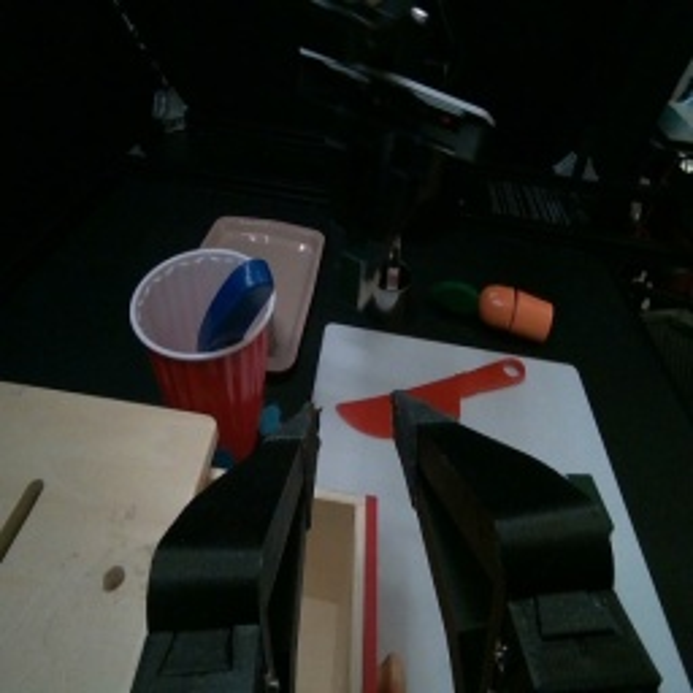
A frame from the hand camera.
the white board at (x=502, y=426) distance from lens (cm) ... 35.4
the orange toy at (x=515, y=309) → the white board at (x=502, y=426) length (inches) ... 3.9
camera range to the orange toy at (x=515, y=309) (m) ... 0.404
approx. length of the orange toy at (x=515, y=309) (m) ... 0.069
